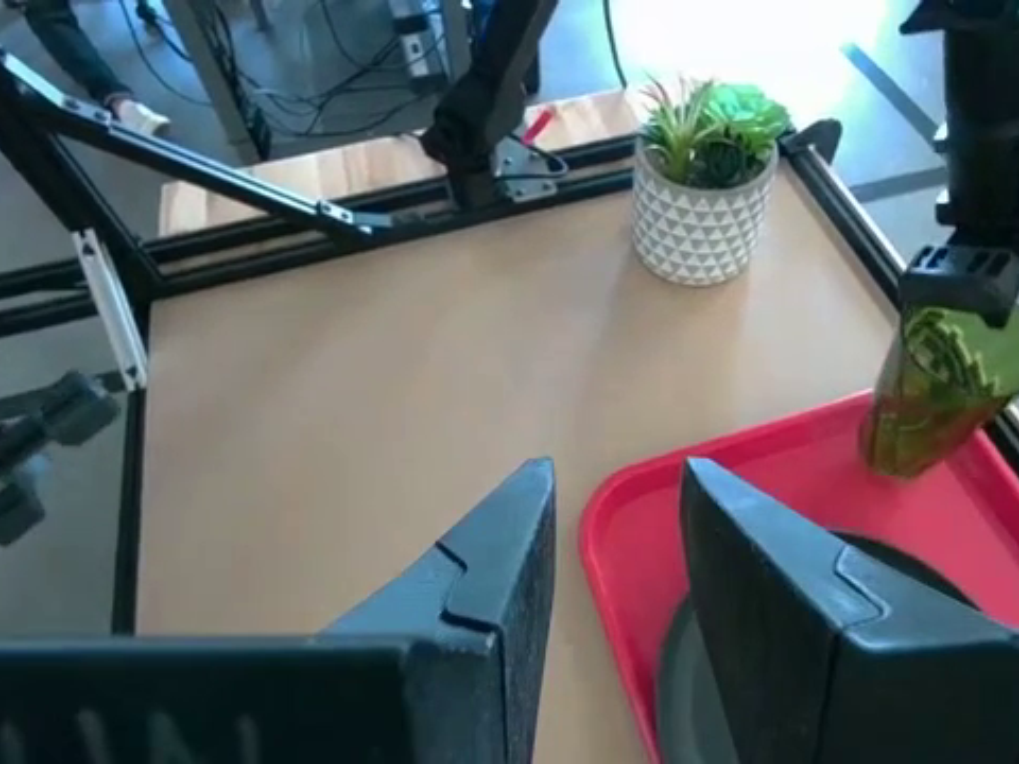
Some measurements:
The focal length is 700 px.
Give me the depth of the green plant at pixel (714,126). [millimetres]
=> About 607 millimetres from the camera.
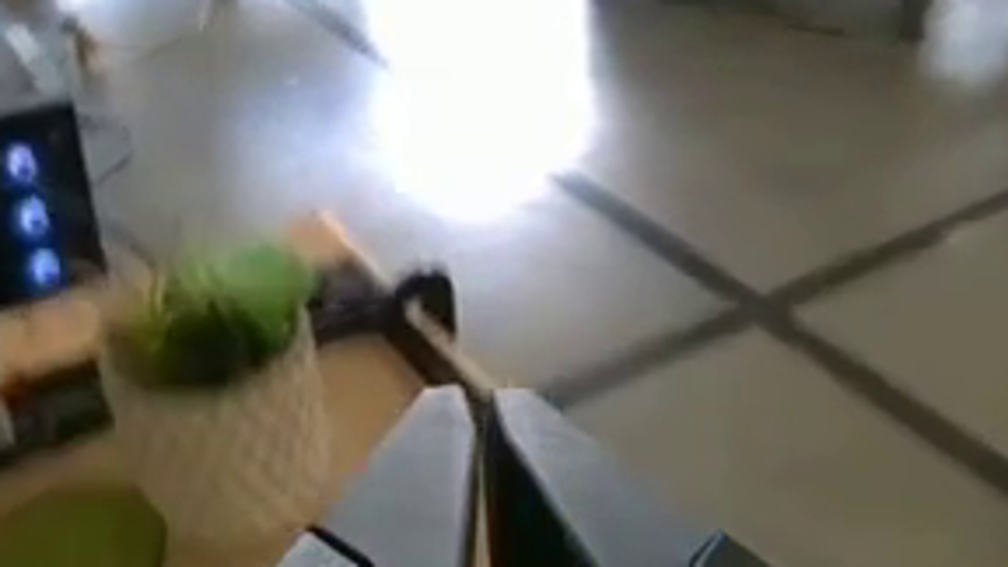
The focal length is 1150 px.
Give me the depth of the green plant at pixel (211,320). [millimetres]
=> About 674 millimetres from the camera.
